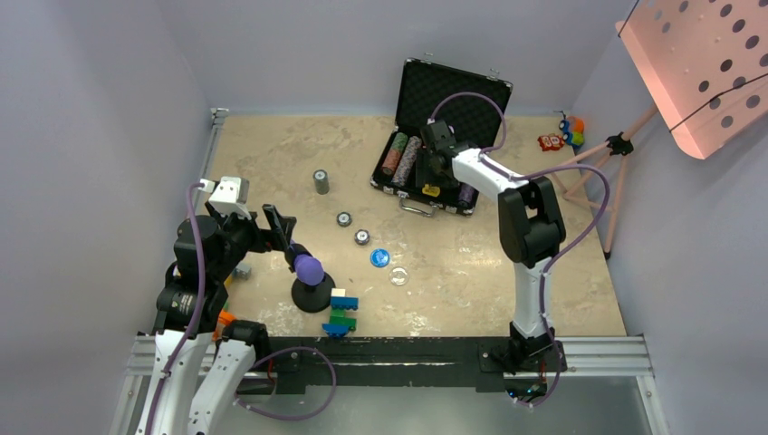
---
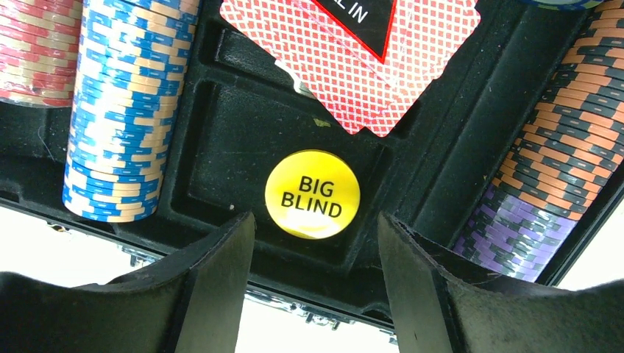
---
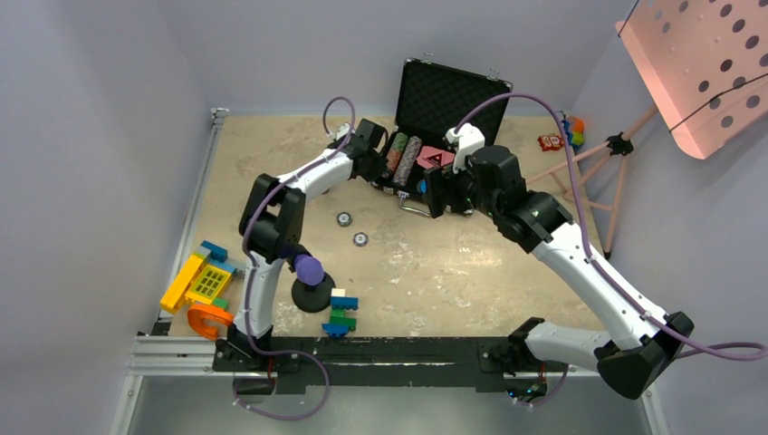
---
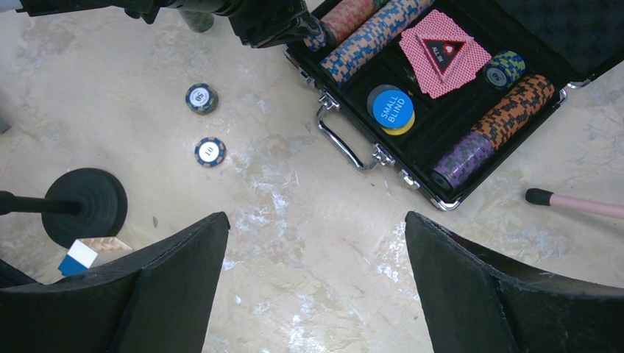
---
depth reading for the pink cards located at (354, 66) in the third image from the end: 13.3 centimetres
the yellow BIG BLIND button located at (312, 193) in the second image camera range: 16.5 centimetres
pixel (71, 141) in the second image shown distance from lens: 13.0 centimetres
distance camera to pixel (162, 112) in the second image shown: 13.2 centimetres
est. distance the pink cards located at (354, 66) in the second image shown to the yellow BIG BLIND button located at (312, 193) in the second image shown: 6.5 centimetres
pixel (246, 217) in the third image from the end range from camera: 13.3 centimetres
